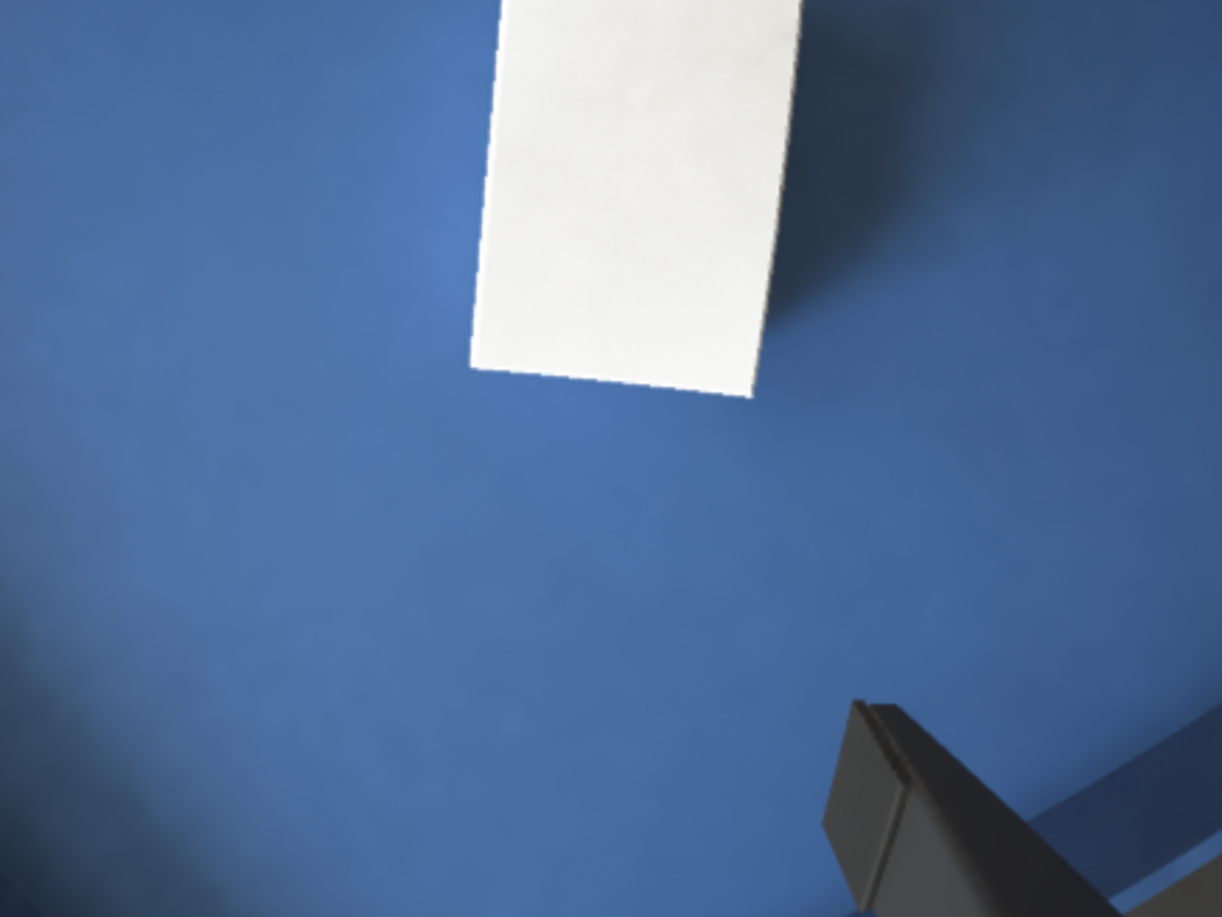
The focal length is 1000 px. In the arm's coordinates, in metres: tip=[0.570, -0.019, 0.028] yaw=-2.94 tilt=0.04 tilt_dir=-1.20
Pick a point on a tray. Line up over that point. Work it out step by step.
Tray: pixel (427, 612)
Where the gripper would land: (411, 553)
Offset right in the picture ≈ 0.003 m
Offset up in the picture ≈ -0.011 m
Picture right, in the arm's axes = (cos(yaw), sin(yaw)) = (cos(-2.94), sin(-2.94)) = (-0.980, -0.200)
Picture up, in the arm's axes = (-sin(yaw), cos(yaw)) = (0.200, -0.980)
Move = offset right · picture right + offset up · picture up = 0.003 · (-0.980, -0.200) + (-0.011) · (0.200, -0.980) = (-0.005, 0.010) m
Target = tip + move = (0.570, -0.019) + (-0.005, 0.010) = (0.565, -0.009) m
Distance to move = √((-0.005)² + 0.010²) = 0.011 m
Lined up to begin with (within 0.02 m)? 0.011 < 0.02, so yes
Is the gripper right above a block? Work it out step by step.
Block: pixel (634, 158)
Where the gripper would land: (411, 553)
Offset right in the picture ≈ 0.029 m
Offset up in the picture ≈ 0.062 m
Picture right, in the arm's axes = (cos(yaw), sin(yaw)) = (cos(-2.94), sin(-2.94)) = (-0.980, -0.200)
Picture up, in the arm's axes = (-sin(yaw), cos(yaw)) = (0.200, -0.980)
Move = offset right · picture right + offset up · picture up = 0.029 · (-0.980, -0.200) + 0.062 · (0.200, -0.980) = (-0.016, -0.067) m
Target = tip + move = (0.570, -0.019) + (-0.016, -0.067) = (0.554, -0.086) m
Distance to move = √((-0.016)² + (-0.067)²) = 0.069 m
Lined up (within 0.02 m)? 0.069 ≥ 0.02, so no
